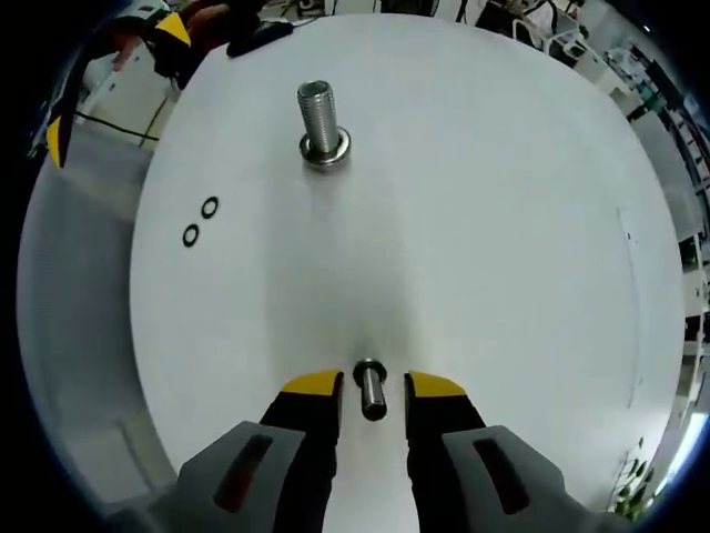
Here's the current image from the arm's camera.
[INFO] farther of the spot at (291, 82) and the large upright bolt at (320, 123): The spot at (291, 82).
[INFO] the spot at (474, 143) depth: 164 millimeters.
[INFO] distance from camera to the spot at (374, 248): 146 millimeters.
